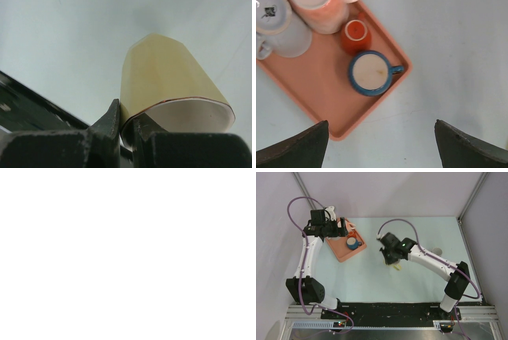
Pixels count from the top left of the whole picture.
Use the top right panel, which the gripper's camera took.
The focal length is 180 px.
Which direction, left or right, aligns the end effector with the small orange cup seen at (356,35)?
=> Left.
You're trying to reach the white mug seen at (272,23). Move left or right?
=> Left.
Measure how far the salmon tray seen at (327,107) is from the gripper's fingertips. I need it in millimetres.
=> 244 millimetres.
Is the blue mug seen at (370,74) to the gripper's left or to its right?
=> Left.
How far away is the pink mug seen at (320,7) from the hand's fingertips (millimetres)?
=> 227 millimetres.
